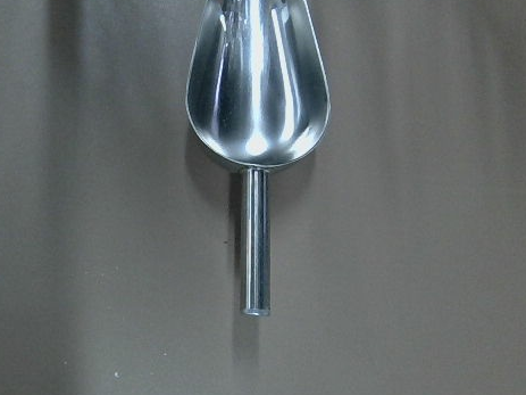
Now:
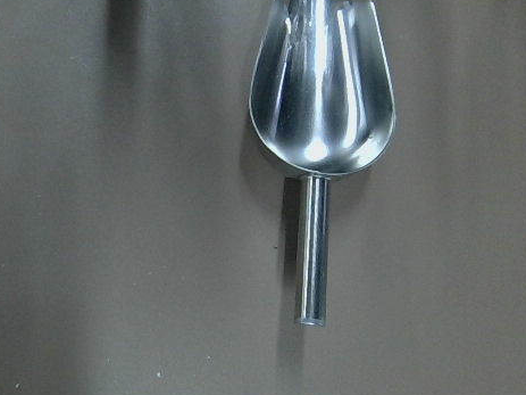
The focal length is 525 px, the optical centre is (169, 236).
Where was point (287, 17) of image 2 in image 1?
[222, 15]
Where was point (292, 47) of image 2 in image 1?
[228, 45]
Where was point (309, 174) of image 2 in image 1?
[248, 168]
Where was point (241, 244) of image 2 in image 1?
[191, 240]
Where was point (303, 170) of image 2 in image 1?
[242, 164]
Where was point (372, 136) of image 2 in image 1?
[309, 127]
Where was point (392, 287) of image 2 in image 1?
[343, 274]
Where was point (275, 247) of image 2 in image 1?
[225, 242]
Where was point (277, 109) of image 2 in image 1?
[216, 107]
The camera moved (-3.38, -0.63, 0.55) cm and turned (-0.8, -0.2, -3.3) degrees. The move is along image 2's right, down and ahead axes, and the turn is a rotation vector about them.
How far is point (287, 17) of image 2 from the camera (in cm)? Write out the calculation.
Same point in image 1: (222, 15)
Lens distortion: small
With the camera's turn undone = (222, 15) rotated by (0.8, 0.2, 3.3) degrees = (237, 10)
Disparity in x = 237 - 287 = -50 px
Pixels from centre = 237 - 169 = 68 px
Depth = (focal length * move right - pixels from centre * move ahead) / disparity = (525 * (-3.38) - 68 * 0.55) / (-50) = (-1774.5 - 37.4) / (-50) = -1811.9 / (-50) = 36.2 cm
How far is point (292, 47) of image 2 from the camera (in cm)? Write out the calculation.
Same point in image 1: (228, 45)
Lens distortion: small
With the camera's turn undone = (228, 45) rotated by (0.8, 0.2, 3.3) degrees = (241, 40)
Disparity in x = 241 - 292 = -51 px
Pixels from centre = 241 - 169 = 72 px
Depth = (focal length * move right - pixels from centre * move ahead) / disparity = (525 * (-3.38) - 72 * 0.55) / (-51) = (-1774.5 - 39.6) / (-51) = -1814.1 / (-51) = 35.6 cm
